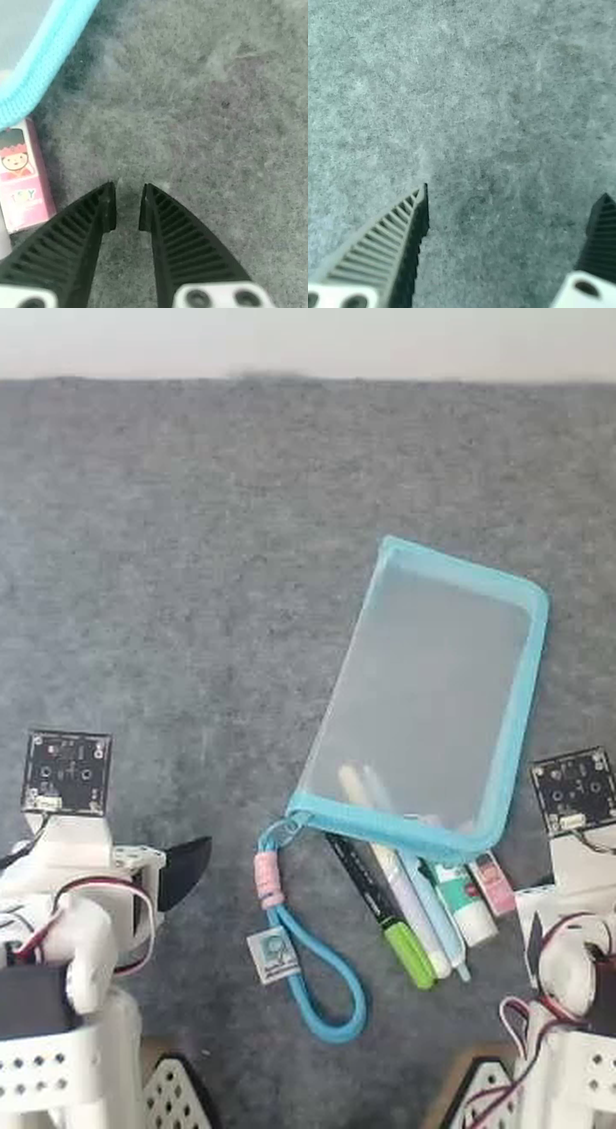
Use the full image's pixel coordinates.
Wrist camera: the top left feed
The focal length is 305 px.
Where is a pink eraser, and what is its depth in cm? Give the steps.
Location: (22, 175)
Edge pixels: (7, 129), (32, 225)
Span in the image = sqrt((32 - 7)**2 + (225 - 129)**2) = 99 px
Real span ~ 4.1 cm
Distance from the camera = focal length * real span / span in the image = 305 * 4.1 / 99 = 12.6 cm
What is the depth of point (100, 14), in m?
0.143
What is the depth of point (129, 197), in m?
0.141
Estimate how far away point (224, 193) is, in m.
0.146
